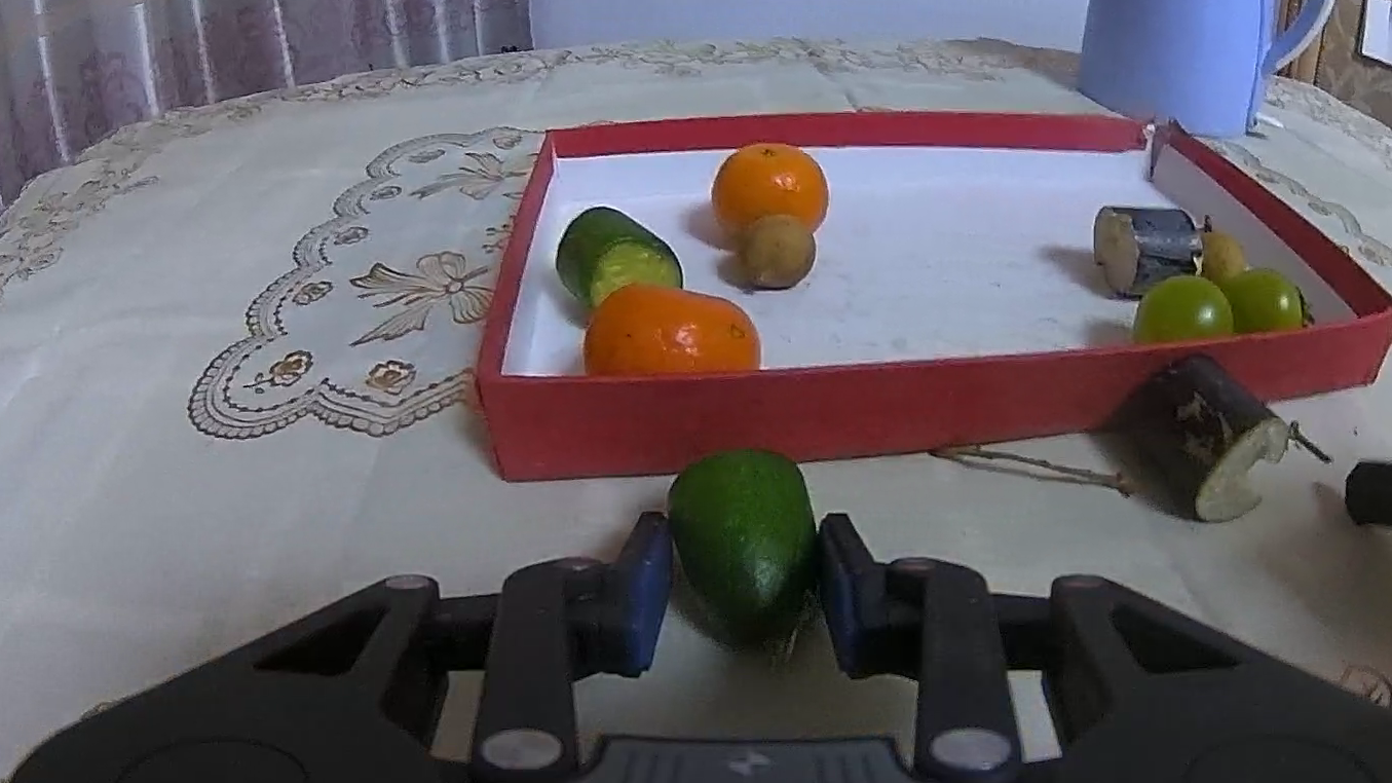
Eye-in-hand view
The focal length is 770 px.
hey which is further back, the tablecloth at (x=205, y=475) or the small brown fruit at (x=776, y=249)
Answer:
the small brown fruit
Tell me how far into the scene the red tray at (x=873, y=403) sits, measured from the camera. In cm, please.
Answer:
18.7 centimeters
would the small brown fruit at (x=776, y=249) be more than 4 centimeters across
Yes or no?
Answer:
no
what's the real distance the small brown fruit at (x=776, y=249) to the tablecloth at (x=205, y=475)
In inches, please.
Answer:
7.8 inches
